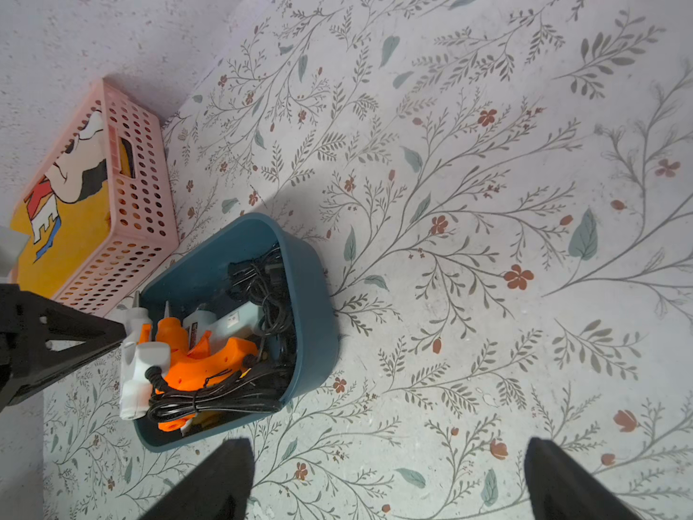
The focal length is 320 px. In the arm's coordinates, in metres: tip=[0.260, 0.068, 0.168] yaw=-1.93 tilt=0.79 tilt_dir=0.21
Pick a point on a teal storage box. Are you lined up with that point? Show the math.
Teal storage box: at (194, 283)
Spot straight below the gripper: (495, 388)
Gap right in the picture ≈ -0.323 m
Gap up in the picture ≈ 0.092 m
Picture right, in the arm's axes = (cos(yaw), sin(yaw)) = (cos(-1.93), sin(-1.93)) = (-0.352, -0.936)
Picture up, in the arm's axes = (-sin(yaw), cos(yaw)) = (0.936, -0.352)
Move = gap right × picture right + gap up × picture up = -0.323 × (-0.352, -0.936) + 0.092 × (0.936, -0.352) = (0.200, 0.270) m
Goal = tip + move = (0.260, 0.068) + (0.200, 0.270) = (0.460, 0.338) m
Distance to move = √(0.200² + 0.270²) = 0.336 m
Lined up (within 0.02 m)? 0.336 ≥ 0.02, so no
